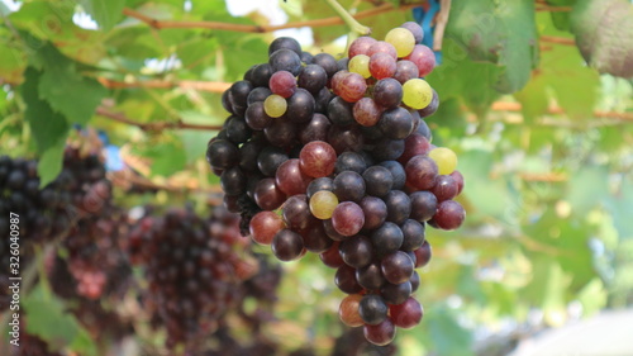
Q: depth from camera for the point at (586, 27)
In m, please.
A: 0.60 m.
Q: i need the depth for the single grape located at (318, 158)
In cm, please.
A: 52 cm.
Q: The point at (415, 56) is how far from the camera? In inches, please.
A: 22 in.
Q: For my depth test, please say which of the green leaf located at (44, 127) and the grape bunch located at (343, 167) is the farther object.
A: The green leaf.
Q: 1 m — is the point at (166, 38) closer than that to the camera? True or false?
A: True.
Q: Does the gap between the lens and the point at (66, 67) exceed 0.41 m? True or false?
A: True.
